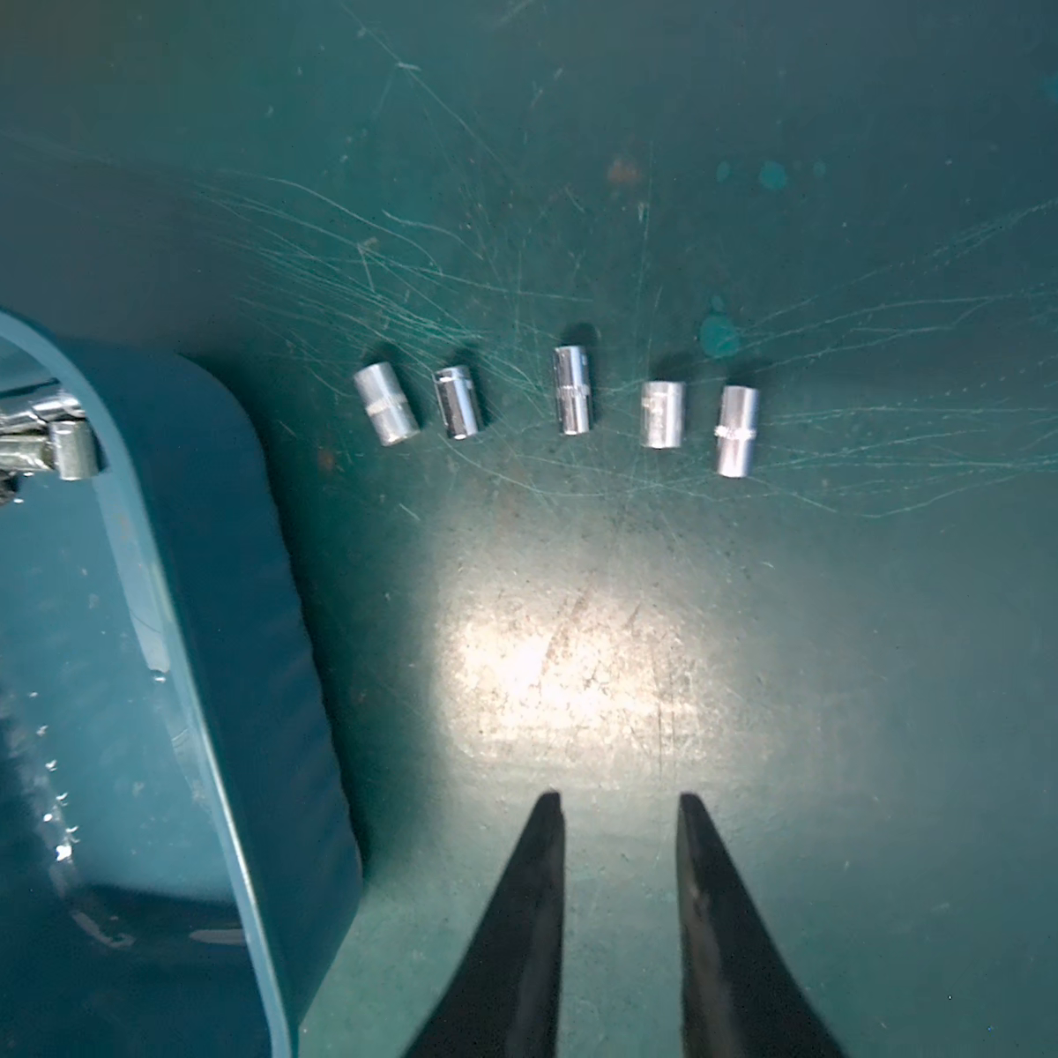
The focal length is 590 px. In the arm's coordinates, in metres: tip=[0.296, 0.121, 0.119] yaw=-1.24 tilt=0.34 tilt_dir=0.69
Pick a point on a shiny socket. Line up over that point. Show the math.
Shiny socket: pixel (374, 380)
Spot straight below the gripper: (646, 624)
Offset right in the image ≈ -0.086 m
Offset up in the image ≈ 0.076 m
Image right, in the arm's axes = (cos(yaw), sin(yaw)) = (cos(-1.24), sin(-1.24)) = (0.325, -0.946)
Image up, in the arm's axes = (-sin(yaw), cos(yaw)) = (0.946, 0.325)
Move = offset right × image right + offset up × image up = -0.086 × (0.325, -0.946) + 0.076 × (0.946, 0.325) = (0.044, 0.106) m
New position = tip + move = (0.296, 0.121) + (0.044, 0.106) = (0.340, 0.227) m
Distance to move = √(0.044² + 0.106²) = 0.115 m
Lined up to begin with (within 0.02 m)? 0.115 ≥ 0.02, so no
